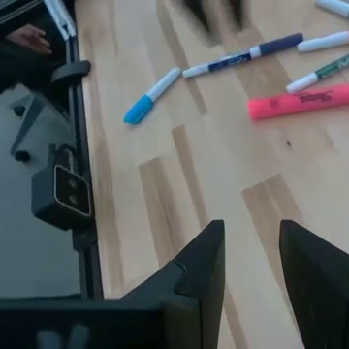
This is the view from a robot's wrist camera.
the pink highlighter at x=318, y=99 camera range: 26.4 cm.
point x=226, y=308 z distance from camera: 23.0 cm.
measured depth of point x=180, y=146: 32.1 cm.
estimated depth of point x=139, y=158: 33.7 cm.
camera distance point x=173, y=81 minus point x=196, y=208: 8.8 cm.
